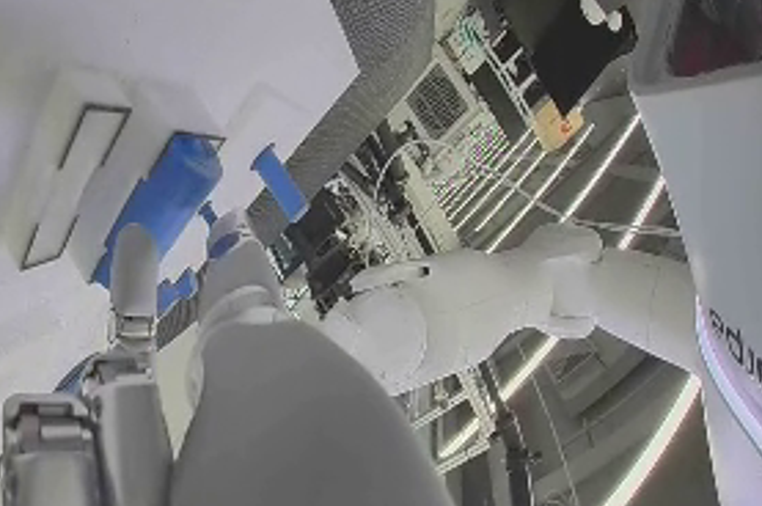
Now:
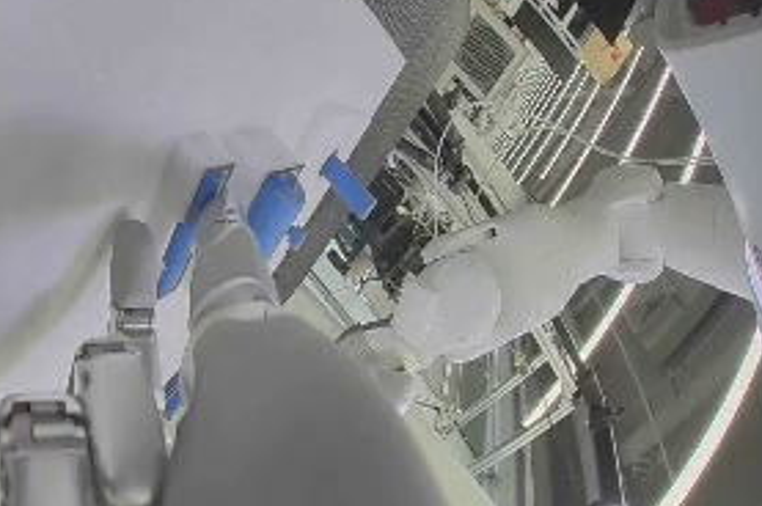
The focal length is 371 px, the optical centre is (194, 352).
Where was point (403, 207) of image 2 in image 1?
[341, 232]
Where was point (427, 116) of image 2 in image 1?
[374, 146]
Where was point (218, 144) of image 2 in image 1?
[119, 85]
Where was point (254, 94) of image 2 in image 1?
[173, 40]
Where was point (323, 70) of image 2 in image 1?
[263, 41]
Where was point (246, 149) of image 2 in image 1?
[154, 101]
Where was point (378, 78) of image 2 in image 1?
[329, 81]
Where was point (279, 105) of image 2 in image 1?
[205, 66]
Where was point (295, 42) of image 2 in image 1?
out of view
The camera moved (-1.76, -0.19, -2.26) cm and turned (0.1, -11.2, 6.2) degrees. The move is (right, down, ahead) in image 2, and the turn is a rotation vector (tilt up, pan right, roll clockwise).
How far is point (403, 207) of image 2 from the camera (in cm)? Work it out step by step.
Match in image 1: (341, 232)
Lens distortion: too large to triangulate
Depth ≈ 151.7 cm
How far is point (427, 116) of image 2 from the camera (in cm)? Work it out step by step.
Match in image 1: (374, 146)
Lens distortion: too large to triangulate
Depth ≈ 58.5 cm
